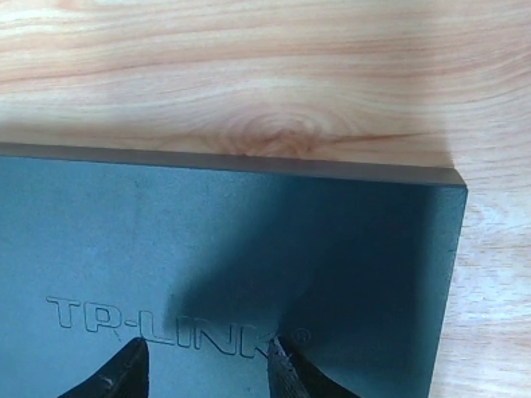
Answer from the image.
Relative to my fingertips, how far to the side is the switch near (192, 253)? left 0.2 inches
How far ahead of the fingertips, along the gripper's axis, is the switch? 0.7 inches
